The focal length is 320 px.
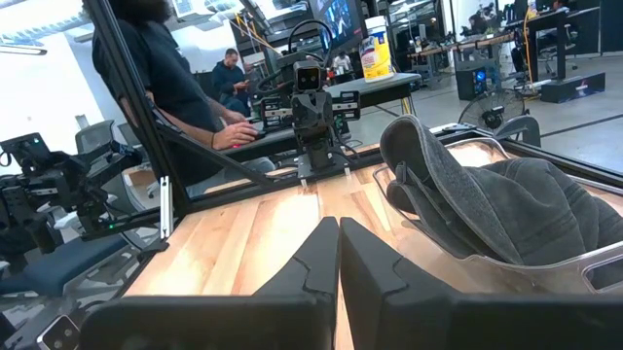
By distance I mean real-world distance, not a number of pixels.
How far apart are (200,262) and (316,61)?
16.29 inches

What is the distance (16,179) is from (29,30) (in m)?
4.939

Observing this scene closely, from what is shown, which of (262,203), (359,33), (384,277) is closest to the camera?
(384,277)

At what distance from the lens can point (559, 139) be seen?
2717 millimetres

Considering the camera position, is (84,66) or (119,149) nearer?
(119,149)

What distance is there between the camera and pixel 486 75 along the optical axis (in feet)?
15.207

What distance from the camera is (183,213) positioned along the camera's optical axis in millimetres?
785

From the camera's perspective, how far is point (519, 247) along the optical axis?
242mm

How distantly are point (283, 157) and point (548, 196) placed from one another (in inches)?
35.77

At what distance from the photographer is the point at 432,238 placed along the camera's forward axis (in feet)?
0.888

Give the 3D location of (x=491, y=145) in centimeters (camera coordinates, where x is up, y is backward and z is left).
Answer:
(6.9, -67.0, -39.0)

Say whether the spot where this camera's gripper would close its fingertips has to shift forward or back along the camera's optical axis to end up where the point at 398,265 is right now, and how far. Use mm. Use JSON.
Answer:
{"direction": "back", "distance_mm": 39}

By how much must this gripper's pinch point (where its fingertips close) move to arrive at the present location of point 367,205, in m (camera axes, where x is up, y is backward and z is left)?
(-0.032, -0.457, -0.095)

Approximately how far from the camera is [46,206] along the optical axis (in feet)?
2.389

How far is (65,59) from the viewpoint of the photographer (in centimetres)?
452.2

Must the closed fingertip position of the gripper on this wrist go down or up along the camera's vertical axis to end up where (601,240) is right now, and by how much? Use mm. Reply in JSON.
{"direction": "down", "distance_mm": 31}

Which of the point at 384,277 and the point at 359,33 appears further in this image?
the point at 359,33

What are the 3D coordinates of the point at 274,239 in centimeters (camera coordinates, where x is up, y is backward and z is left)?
(-10.6, -54.0, 5.7)

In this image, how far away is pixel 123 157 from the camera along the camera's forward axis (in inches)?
33.62

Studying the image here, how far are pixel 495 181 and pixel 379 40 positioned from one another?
3.140 ft

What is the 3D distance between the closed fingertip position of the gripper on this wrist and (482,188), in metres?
0.219

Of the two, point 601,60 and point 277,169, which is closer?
point 277,169

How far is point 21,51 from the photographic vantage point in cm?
413.0

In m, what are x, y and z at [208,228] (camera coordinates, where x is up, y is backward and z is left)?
(-0.109, -0.665, 0.210)

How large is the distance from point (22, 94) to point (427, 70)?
6.191m

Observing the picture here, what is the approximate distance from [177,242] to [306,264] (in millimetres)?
636

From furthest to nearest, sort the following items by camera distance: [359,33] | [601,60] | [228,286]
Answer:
[601,60] > [359,33] > [228,286]
